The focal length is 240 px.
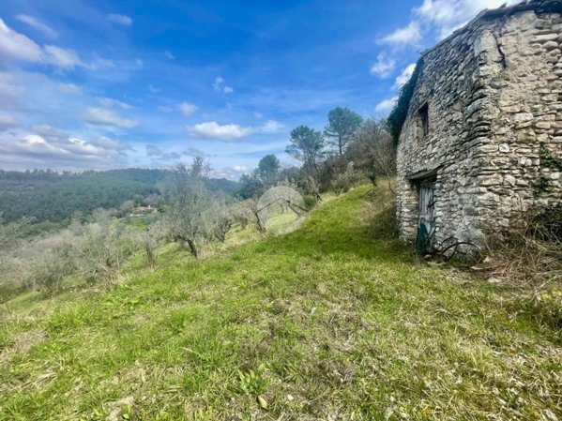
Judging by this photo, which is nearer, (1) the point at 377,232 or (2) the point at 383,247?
(2) the point at 383,247

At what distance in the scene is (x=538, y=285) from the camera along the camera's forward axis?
350 centimetres

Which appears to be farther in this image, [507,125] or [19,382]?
[507,125]

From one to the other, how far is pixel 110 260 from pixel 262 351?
65.1 ft

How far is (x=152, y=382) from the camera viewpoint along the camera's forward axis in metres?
2.50

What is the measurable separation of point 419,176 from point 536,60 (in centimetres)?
337

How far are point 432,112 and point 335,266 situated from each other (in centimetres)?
504

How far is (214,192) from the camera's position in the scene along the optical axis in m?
24.5

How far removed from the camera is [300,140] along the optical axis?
36769mm

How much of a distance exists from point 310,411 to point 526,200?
17.7 feet

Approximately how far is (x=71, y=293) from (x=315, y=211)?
11.5m

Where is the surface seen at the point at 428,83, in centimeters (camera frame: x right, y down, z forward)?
(425, -365, 704)

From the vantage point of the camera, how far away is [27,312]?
4789mm

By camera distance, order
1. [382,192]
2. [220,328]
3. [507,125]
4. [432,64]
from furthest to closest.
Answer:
[382,192] > [432,64] > [507,125] > [220,328]

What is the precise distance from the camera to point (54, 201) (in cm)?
5803

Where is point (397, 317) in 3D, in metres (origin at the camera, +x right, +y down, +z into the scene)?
(1.55, 1.42, 3.26)

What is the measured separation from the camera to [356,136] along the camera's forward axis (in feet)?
103

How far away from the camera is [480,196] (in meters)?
4.75

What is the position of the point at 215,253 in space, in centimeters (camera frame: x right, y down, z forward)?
(-236, 156, 885)

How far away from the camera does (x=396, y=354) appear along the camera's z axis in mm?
2536

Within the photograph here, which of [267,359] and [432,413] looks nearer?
[432,413]

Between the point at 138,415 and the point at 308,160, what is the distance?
36.5m

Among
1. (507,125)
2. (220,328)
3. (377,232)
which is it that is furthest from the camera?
(377,232)
